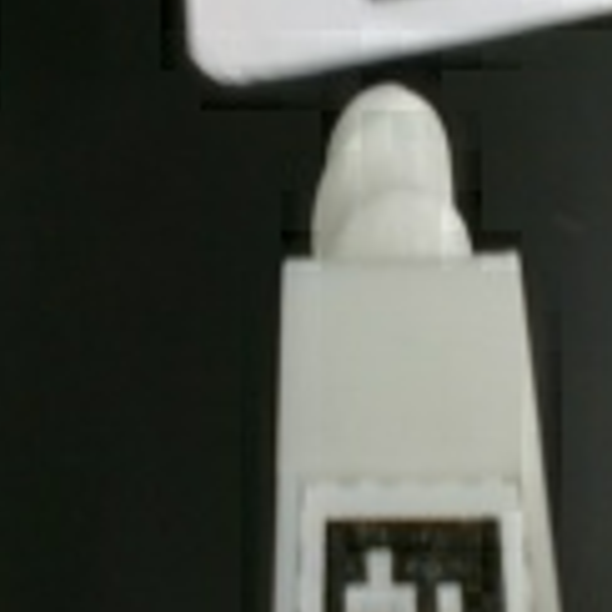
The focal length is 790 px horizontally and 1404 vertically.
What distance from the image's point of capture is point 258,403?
0.711ft

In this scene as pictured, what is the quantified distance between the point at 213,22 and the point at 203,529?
0.087 meters

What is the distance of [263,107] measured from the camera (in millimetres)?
236

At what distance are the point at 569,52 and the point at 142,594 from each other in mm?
157

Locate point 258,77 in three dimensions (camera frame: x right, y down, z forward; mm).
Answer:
(-14, -38, 238)

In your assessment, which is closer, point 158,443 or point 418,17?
point 158,443

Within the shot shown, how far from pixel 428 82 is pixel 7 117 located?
0.121 metres

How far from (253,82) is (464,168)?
64 millimetres

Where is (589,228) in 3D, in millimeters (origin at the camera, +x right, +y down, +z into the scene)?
(85, -13, 232)

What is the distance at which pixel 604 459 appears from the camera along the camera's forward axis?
21.7cm

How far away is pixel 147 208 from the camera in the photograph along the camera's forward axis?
0.228 metres

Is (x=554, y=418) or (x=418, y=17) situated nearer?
(x=554, y=418)

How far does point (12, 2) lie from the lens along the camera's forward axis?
0.240 m

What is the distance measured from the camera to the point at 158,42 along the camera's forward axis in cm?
23.9

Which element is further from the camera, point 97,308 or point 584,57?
point 584,57

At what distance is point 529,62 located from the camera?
244 mm

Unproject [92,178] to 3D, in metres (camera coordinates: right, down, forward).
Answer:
(-0.059, -0.020, 0.229)

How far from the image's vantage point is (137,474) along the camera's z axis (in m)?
0.211

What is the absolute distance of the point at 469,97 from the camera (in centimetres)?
24.1

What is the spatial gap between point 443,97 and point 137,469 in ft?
0.356

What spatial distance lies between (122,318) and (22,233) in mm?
30
